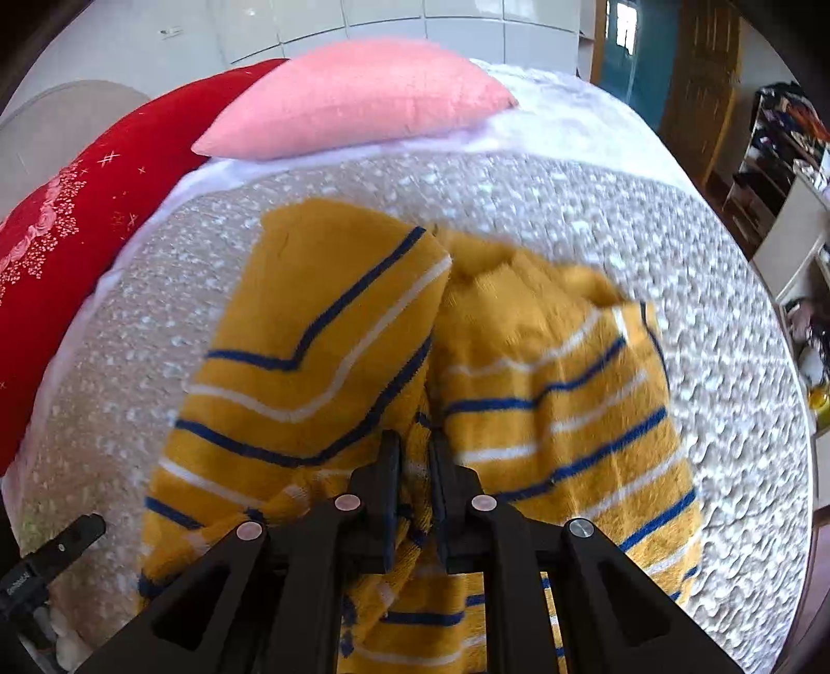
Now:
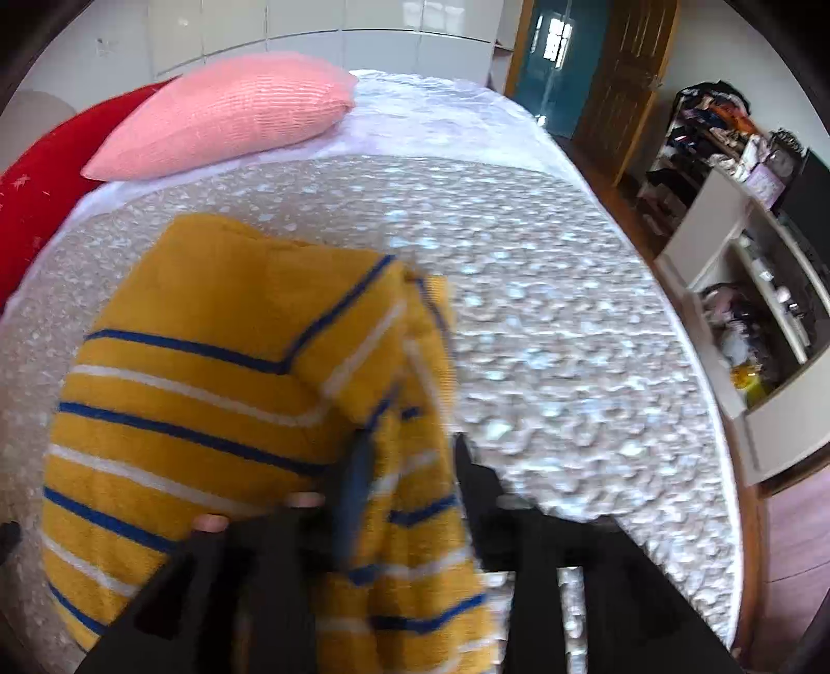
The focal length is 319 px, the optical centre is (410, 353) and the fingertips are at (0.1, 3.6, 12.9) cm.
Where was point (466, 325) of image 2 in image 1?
[665, 347]
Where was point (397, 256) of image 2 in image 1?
[600, 274]
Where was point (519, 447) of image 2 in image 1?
[701, 457]
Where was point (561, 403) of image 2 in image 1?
[725, 421]
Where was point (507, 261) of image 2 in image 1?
[679, 286]
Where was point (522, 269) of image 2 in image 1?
[690, 295]
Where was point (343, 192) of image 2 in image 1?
[522, 195]
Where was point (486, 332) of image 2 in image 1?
[677, 355]
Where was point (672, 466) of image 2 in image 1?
[782, 479]
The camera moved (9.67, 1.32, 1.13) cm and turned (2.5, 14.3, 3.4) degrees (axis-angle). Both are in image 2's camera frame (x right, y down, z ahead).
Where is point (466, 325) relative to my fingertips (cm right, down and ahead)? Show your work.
In image 1: (665, 347)
Lens distortion: too large to triangulate
Depth ≈ 20.4 cm
Right of the camera = (x - centre x) · depth / focal length = (466 - 410) · 20.4 / 319 = 3.6 cm
Down from the camera = (y - centre y) · depth / focal length = (325 - 353) · 20.4 / 319 = -1.8 cm
Offset = (right, down, depth) - fingertips = (3.6, -1.8, 20.4) - (0.1, 3.6, 12.9) = (3.5, -5.4, 7.5) cm
If I closed now, would that point be between the fingertips? no
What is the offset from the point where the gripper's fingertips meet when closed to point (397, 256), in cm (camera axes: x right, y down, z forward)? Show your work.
In image 1: (600, 274)
Lens distortion: too large to triangulate
Depth ≈ 23.8 cm
Right of the camera ≈ -1.0 cm
Down from the camera ≈ -7.5 cm
Offset = (right, down, depth) - fingertips = (-1.0, -7.5, 23.8) - (0.1, 3.6, 12.9) = (-1.1, -11.1, 10.9) cm
If I closed now, would that point be between the fingertips? no
